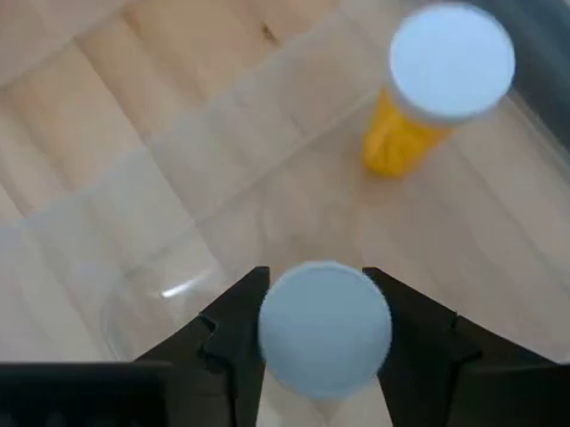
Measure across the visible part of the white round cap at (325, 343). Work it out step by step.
Physical size ≈ 2.8 cm
Opposite edges: (325, 262), (325, 397)
Size in the image = 397 − 262 = 135 px
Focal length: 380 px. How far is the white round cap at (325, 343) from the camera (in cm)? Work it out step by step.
Depth = focal length × physical size / size in the image = 380 × 2.8 / 135 = 7.9 cm
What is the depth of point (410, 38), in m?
0.079
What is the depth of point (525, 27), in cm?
12.7
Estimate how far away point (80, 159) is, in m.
0.151
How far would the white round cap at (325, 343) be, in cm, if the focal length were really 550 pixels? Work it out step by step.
Depth = focal length × physical size / size in the image = 550 × 2.8 / 135 = 11.4 cm
